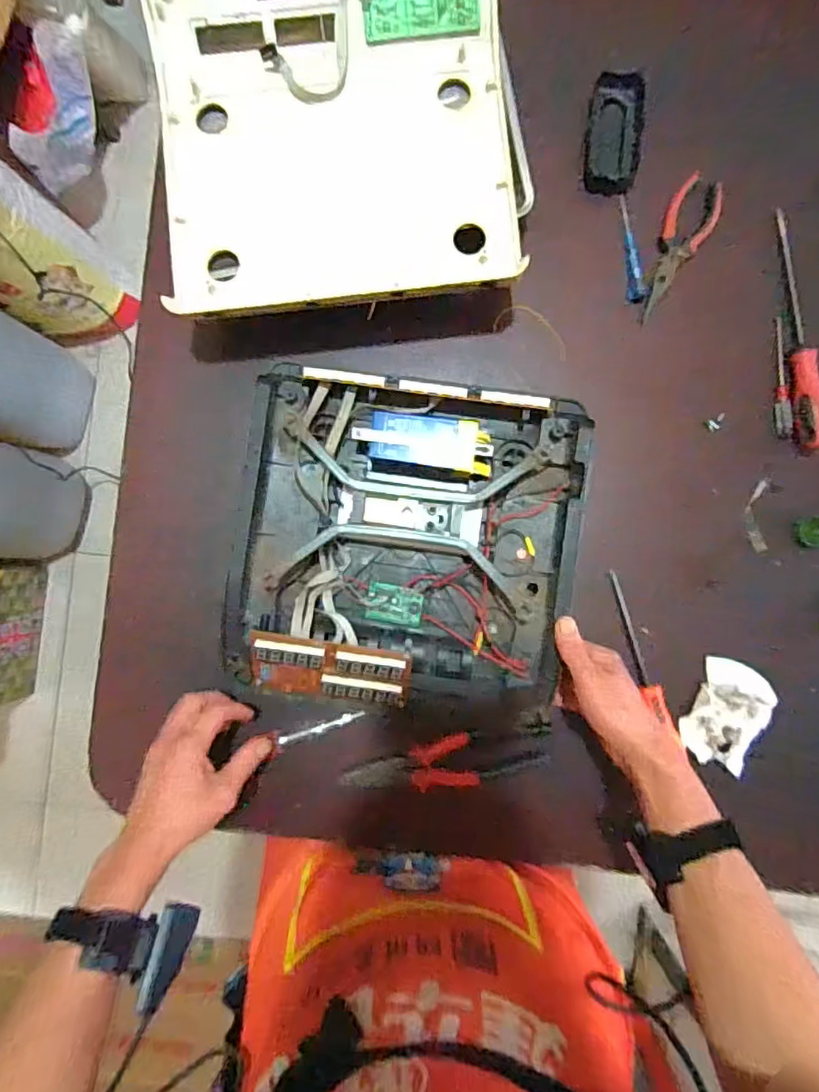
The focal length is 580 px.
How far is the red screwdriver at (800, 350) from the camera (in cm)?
58.3
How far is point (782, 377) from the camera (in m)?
0.589
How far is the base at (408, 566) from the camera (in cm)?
56.6
